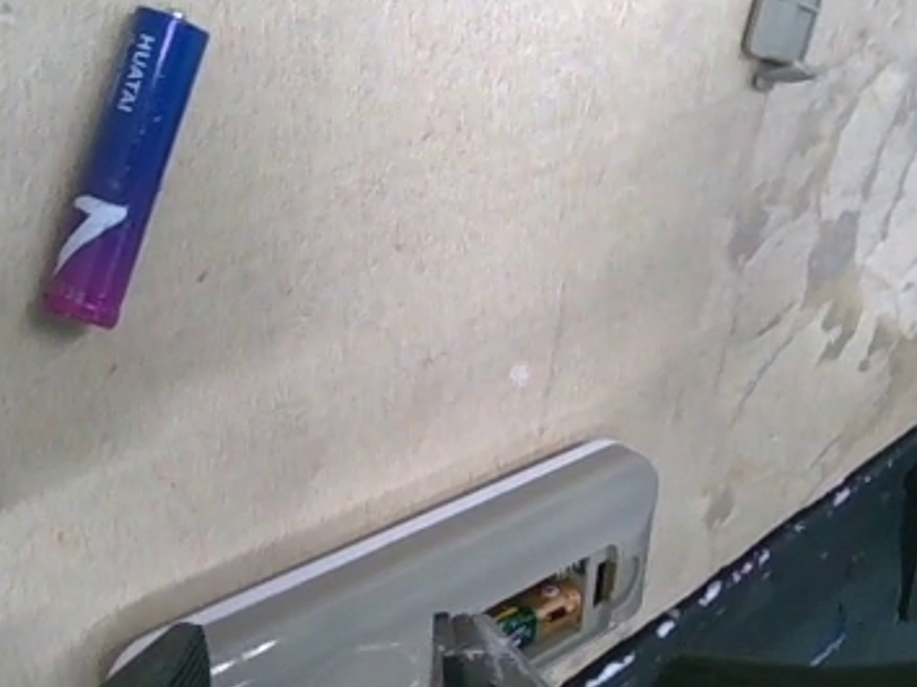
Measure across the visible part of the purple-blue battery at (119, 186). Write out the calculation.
True size ~ 4.2 cm
Endpoints: (76, 320), (175, 15)
Size in the image = sqrt((175 - 76)**2 + (320 - 15)**2) = 321 px
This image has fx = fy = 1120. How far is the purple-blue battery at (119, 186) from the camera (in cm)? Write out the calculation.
Distance = focal length * true size / size in the image = 1120 * 4.2 / 321 = 14.7 cm
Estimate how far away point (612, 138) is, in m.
0.225
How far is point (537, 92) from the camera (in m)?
0.206
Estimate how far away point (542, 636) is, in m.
0.239
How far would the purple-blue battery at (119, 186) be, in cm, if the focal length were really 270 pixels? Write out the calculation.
Distance = focal length * true size / size in the image = 270 * 4.2 / 321 = 3.5 cm
